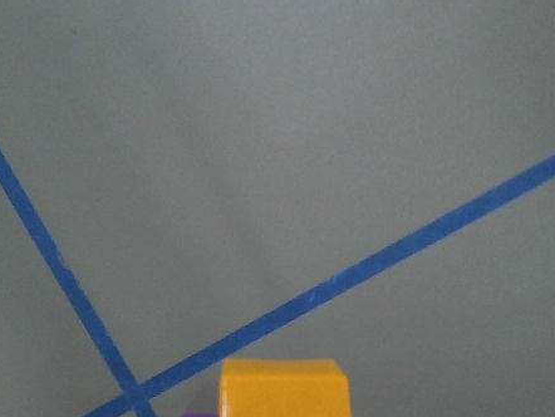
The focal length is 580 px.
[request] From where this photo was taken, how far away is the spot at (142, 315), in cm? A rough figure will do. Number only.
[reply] 31
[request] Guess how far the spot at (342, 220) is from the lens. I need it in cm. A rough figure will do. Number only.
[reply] 30
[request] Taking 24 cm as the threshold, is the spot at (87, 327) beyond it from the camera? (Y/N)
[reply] Y
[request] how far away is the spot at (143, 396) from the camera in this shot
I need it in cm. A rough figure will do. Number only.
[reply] 31
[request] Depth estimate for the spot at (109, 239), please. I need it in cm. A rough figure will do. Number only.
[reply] 31
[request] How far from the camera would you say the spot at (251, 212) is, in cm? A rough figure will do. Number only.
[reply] 31
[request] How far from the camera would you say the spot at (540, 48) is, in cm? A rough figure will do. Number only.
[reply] 30
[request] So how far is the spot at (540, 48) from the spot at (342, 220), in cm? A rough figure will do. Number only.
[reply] 13
